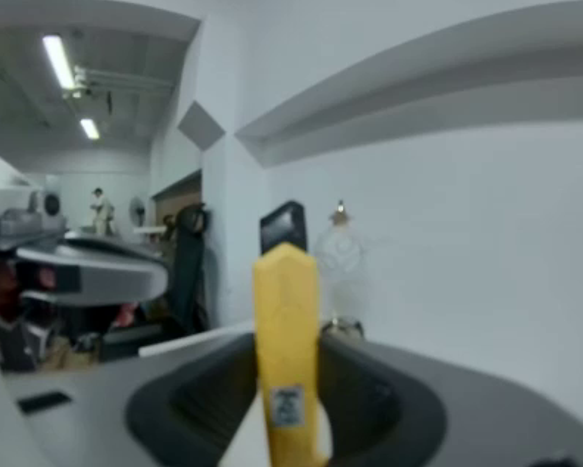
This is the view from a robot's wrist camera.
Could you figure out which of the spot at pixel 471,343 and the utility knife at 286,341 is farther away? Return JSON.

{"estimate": "spot at pixel 471,343"}

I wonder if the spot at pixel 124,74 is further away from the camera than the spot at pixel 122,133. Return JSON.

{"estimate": false}

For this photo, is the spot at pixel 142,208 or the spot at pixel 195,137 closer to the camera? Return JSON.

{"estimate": "spot at pixel 195,137"}

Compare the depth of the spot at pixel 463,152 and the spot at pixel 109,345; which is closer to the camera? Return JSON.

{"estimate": "spot at pixel 463,152"}

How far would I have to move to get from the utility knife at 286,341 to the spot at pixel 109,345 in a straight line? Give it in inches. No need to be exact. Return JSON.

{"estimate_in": 39}

